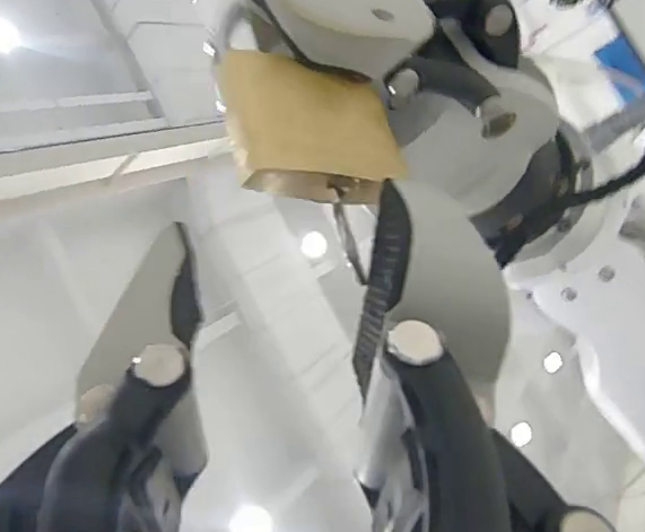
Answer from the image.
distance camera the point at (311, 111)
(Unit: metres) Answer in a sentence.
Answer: The camera is separated from the point at (311, 111) by 0.121 m.
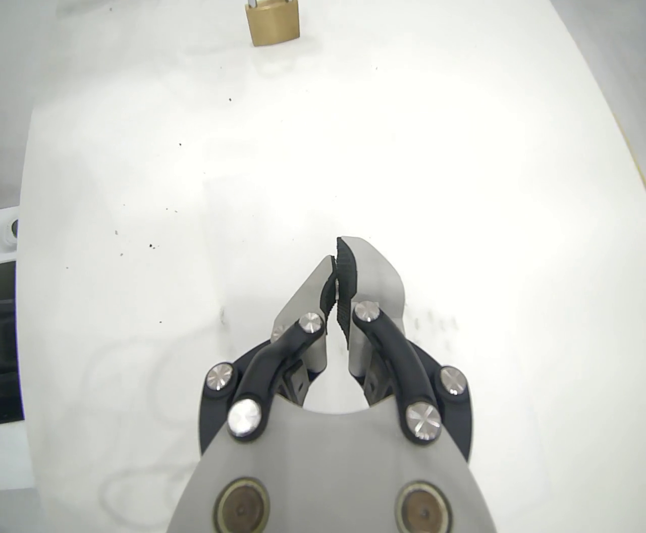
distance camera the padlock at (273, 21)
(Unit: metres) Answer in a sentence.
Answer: The camera is separated from the padlock at (273, 21) by 0.195 m.
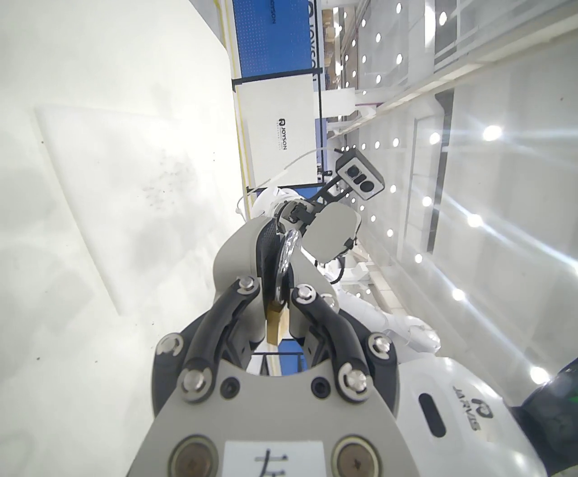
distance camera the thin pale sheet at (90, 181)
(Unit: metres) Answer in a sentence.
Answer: The camera is separated from the thin pale sheet at (90, 181) by 0.190 m.
